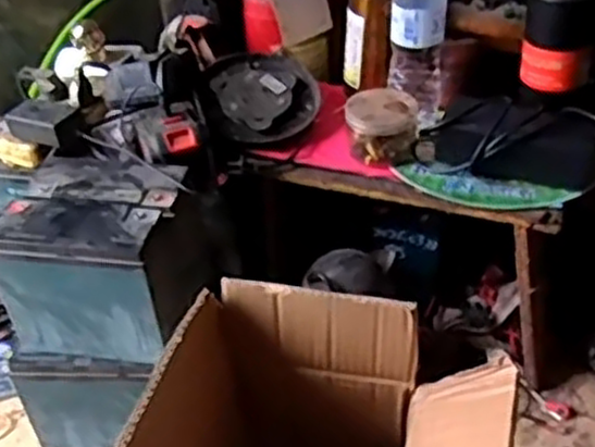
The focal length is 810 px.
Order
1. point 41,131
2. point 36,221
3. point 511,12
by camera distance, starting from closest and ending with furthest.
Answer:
point 36,221 < point 41,131 < point 511,12

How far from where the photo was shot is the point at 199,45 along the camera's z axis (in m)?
1.11

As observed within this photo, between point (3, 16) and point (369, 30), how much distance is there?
0.55 meters

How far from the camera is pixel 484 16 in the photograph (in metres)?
1.07

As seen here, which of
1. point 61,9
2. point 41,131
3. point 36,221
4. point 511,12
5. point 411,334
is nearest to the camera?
point 411,334

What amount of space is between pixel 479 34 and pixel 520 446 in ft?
1.75

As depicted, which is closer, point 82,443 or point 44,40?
point 82,443

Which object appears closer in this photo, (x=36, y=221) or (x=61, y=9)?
(x=36, y=221)

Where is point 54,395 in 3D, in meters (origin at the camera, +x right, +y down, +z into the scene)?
(-0.285, 0.202, 0.944)

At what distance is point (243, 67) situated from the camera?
1.09 meters

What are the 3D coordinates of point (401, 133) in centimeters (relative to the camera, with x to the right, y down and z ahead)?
(12.4, -10.7, 96.6)

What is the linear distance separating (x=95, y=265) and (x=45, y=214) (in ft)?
0.30

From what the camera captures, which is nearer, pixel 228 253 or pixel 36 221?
pixel 36 221

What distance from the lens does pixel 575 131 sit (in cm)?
94.7

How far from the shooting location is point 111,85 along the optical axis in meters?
1.02

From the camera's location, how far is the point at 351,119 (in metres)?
0.95

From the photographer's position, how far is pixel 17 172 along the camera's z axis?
1017mm

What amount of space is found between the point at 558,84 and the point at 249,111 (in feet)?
1.24

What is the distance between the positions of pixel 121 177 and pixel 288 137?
0.22 m

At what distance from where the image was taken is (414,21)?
939mm

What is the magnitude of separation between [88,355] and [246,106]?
36.5 centimetres

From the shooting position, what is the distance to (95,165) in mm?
924

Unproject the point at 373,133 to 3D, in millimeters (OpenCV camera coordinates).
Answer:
(89, -106, 951)
